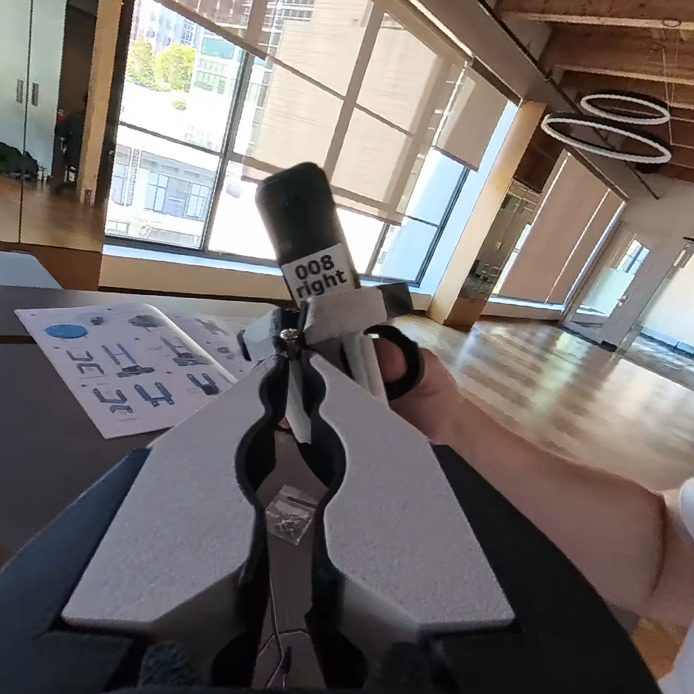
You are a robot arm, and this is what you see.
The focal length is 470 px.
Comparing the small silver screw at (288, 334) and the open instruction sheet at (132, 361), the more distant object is the open instruction sheet.
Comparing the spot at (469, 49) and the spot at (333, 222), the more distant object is the spot at (469, 49).
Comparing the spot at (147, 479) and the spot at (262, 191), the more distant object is the spot at (262, 191).
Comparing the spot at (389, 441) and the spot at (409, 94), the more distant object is the spot at (409, 94).
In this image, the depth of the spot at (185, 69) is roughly 138.8 inches.
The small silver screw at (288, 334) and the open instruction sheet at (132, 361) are 18.0 inches apart.
